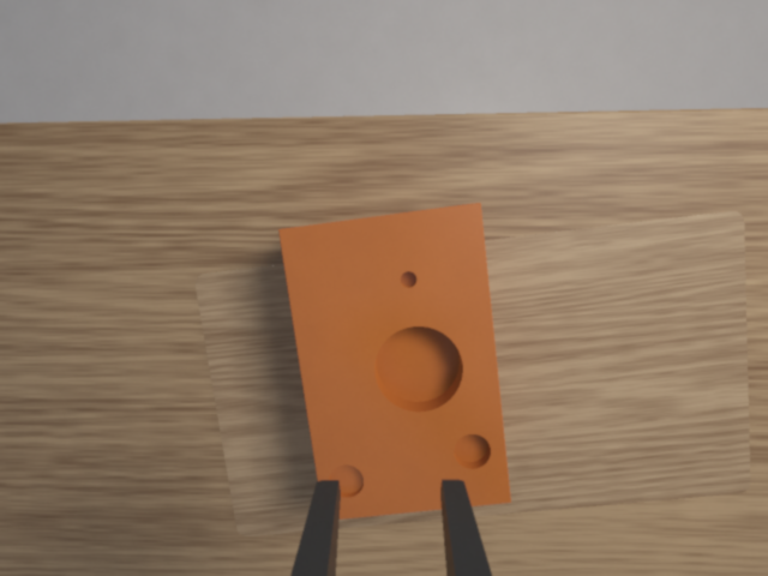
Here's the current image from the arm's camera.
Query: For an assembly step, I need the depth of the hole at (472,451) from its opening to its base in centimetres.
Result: 0.8
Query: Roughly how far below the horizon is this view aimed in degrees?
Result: 83
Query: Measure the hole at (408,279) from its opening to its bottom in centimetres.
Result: 0.7
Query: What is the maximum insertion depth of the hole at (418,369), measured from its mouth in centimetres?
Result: 1.6
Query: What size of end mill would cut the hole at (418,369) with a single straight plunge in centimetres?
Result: 5.3
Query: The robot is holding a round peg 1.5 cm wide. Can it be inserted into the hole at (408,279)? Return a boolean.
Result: False
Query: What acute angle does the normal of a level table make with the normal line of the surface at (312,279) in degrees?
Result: 0
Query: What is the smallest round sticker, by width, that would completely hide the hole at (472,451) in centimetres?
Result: 2.2
